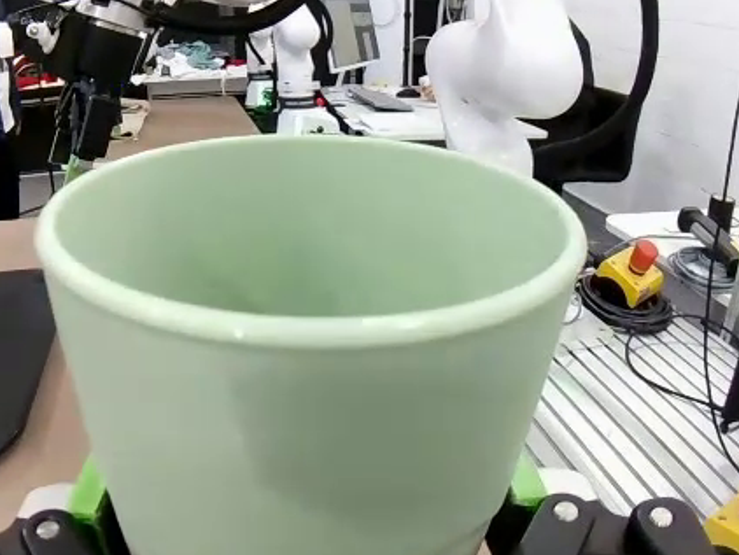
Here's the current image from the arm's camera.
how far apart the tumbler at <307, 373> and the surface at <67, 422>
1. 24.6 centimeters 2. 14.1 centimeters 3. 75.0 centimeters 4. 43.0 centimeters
4.
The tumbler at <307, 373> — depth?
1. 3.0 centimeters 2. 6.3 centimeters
2.
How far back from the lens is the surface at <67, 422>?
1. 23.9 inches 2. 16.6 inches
2.
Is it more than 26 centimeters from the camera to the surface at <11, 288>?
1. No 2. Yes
2.
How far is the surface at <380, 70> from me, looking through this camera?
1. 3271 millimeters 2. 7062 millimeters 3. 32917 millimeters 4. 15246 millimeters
1.
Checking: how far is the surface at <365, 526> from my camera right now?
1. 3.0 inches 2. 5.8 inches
1.
